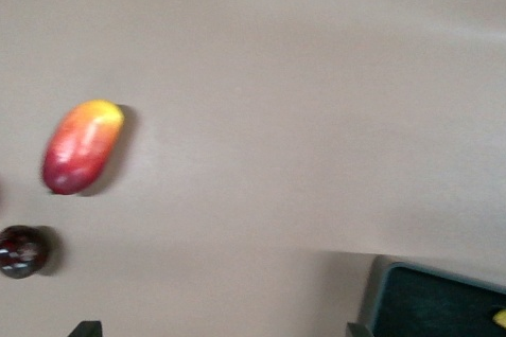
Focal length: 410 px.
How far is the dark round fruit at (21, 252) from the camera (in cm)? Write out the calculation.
True size: about 5.9 cm
Edge pixels: (21, 226), (21, 278)
Size in pixels = 278 - 226 = 52 px
Depth = focal length * true size / size in pixels = 410 * 5.9 / 52 = 46.5 cm
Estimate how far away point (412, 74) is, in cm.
44.4
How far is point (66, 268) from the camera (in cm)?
50.4
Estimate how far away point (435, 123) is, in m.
0.44
